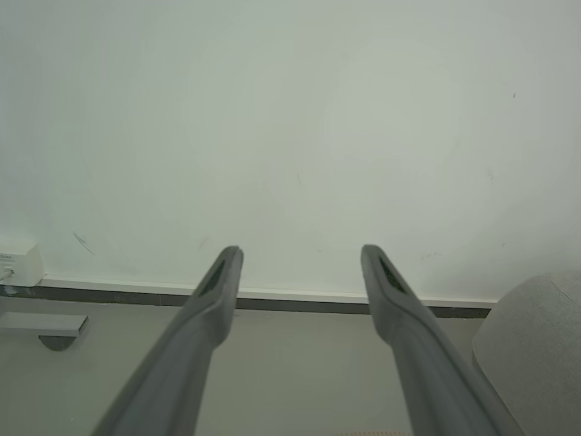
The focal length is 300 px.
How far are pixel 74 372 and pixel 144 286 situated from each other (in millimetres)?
219

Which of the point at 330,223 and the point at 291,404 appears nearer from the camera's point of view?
the point at 291,404

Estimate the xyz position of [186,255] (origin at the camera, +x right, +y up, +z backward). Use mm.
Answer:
(-243, -88, -691)

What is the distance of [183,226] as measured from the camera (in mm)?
657

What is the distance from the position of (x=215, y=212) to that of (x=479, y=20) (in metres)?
0.61

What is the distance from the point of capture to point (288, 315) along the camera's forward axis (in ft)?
2.57

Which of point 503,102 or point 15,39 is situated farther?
point 503,102

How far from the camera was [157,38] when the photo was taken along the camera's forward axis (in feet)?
1.64

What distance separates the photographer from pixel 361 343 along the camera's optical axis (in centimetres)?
72.7

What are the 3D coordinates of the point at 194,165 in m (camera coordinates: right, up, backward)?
(-0.191, 0.105, -0.599)

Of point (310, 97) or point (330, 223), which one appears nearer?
point (310, 97)

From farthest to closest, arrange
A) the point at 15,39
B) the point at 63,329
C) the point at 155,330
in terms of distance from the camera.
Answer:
the point at 155,330, the point at 63,329, the point at 15,39

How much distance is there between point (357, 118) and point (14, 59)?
616mm

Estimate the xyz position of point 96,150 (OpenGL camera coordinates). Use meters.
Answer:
(-0.375, 0.131, -0.573)

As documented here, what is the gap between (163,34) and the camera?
0.50 metres

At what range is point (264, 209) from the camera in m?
0.65

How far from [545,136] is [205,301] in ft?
2.65

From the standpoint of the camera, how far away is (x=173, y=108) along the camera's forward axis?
21.61 inches

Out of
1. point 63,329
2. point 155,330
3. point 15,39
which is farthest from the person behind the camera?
point 155,330

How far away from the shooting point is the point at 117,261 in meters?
0.69

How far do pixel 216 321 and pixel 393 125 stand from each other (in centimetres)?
59.4

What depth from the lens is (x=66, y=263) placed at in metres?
0.68

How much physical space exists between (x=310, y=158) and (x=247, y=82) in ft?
0.60
